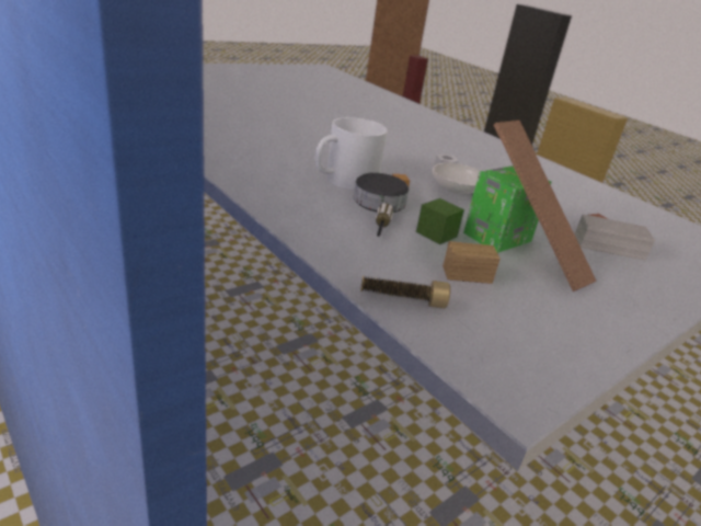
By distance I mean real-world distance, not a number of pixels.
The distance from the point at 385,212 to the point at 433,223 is 7 centimetres.
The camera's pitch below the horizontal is 30 deg.
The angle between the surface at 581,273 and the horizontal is 40 deg.
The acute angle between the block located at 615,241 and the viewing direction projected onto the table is 84 deg.
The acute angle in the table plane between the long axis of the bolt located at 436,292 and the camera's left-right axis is 4 deg.
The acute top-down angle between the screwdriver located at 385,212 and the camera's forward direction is 6 deg.
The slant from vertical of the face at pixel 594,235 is 0 deg.
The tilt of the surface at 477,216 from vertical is 0 deg.
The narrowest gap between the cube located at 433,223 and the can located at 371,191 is 6 centimetres.
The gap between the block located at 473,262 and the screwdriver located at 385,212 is 9 centimetres.
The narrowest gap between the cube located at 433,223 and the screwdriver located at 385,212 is 4 centimetres.
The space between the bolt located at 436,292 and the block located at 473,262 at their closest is 5 centimetres.
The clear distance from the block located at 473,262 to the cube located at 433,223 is 6 centimetres.
